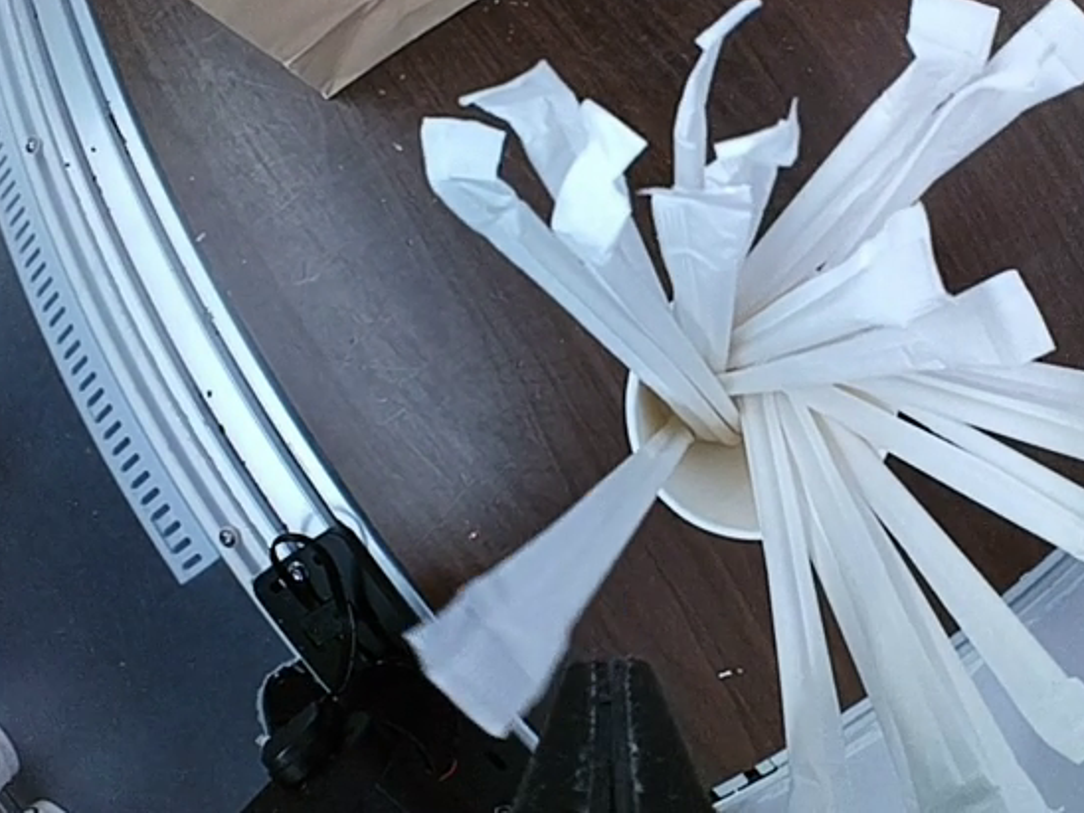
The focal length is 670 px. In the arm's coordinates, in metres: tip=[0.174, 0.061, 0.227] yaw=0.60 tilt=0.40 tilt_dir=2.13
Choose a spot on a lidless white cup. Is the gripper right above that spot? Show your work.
Lidless white cup: pixel (707, 491)
Spot straight below the gripper: (601, 441)
Error right in the image ≈ 0.032 m
Error up in the image ≈ 0.002 m
Image right, in the arm's axes = (cos(yaw), sin(yaw)) = (cos(0.60), sin(0.60)) = (0.825, 0.565)
Image up, in the arm's axes = (-sin(yaw), cos(yaw)) = (-0.565, 0.825)
Move = error right × image right + error up × image up = 0.032 × (0.825, 0.565) + 0.002 × (-0.565, 0.825) = (0.025, 0.020) m
Goal = tip + move = (0.174, 0.061) + (0.025, 0.020) = (0.199, 0.081) m
Length of the move = √(0.025² + 0.020²) = 0.032 m
Lined up (within 0.02 m)? 0.032 ≥ 0.02, so no
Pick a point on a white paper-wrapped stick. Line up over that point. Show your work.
White paper-wrapped stick: pixel (1073, 722)
Spot straight below the gripper: (601, 441)
Error right in the image ≈ 0.093 m
Error up in the image ≈ -0.026 m
Image right, in the arm's axes = (cos(yaw), sin(yaw)) = (cos(0.60), sin(0.60)) = (0.825, 0.565)
Image up, in the arm's axes = (-sin(yaw), cos(yaw)) = (-0.565, 0.825)
Move = error right × image right + error up × image up = 0.093 × (0.825, 0.565) + (-0.026) × (-0.565, 0.825) = (0.091, 0.031) m
Goal = tip + move = (0.174, 0.061) + (0.091, 0.031) = (0.265, 0.092) m
Length of the move = √(0.091² + 0.031²) = 0.096 m
Lined up to begin with (within 0.02 m)? 0.096 ≥ 0.02, so no
